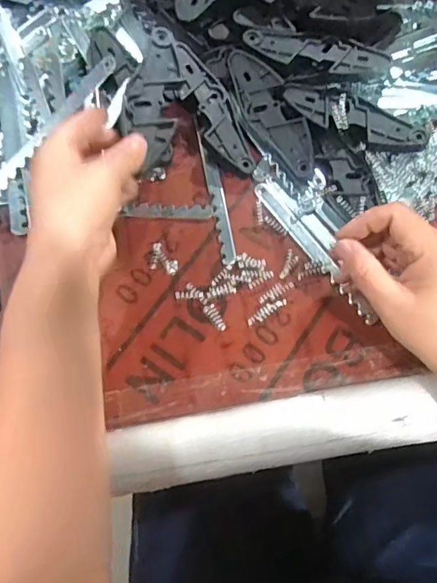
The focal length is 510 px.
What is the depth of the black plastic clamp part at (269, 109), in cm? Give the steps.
Opposite edges: (232, 50), (308, 180)
True span ~ 12.7 cm
Span in the image = sqrt((308 - 232)**2 + (180 - 50)**2) = 151 px
Depth = focal length * true span / span in the image = 510 * 12.7 / 151 = 42.9 cm
